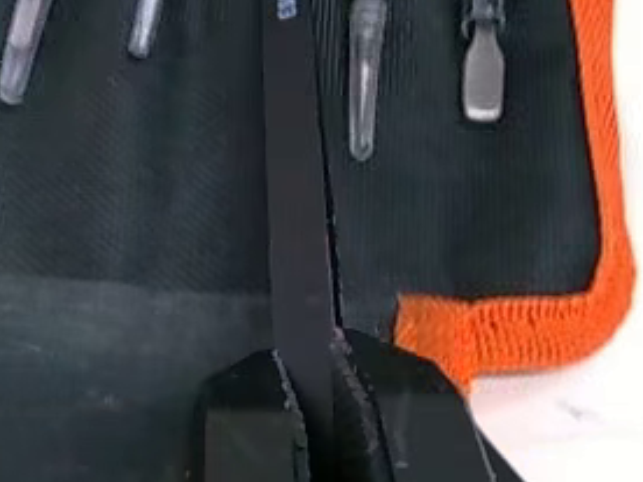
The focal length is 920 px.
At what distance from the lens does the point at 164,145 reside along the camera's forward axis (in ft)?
0.425

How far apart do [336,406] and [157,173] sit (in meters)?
0.052

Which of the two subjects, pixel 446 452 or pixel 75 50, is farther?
pixel 75 50

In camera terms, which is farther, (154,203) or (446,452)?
(154,203)

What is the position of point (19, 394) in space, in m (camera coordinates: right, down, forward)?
(-0.039, 0.020, 0.114)

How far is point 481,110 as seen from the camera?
14.0 centimetres

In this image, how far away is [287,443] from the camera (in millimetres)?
70

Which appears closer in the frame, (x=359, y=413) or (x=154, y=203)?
(x=359, y=413)

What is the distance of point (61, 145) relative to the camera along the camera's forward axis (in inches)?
5.08

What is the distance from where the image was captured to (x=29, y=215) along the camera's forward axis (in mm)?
125

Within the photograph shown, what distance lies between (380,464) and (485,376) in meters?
0.057

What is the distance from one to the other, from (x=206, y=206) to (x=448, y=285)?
35mm

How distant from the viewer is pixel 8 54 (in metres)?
0.133

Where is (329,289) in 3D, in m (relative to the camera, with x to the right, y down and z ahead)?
(0.001, 0.006, 0.106)

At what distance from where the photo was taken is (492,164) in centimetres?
13.8

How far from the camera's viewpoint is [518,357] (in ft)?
0.416

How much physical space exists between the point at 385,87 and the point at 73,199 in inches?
1.91

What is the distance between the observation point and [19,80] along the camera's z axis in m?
0.132

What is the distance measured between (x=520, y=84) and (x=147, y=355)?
6.9 cm

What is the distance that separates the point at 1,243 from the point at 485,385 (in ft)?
0.226

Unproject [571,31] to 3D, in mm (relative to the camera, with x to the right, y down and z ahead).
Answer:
(38, -32, 146)
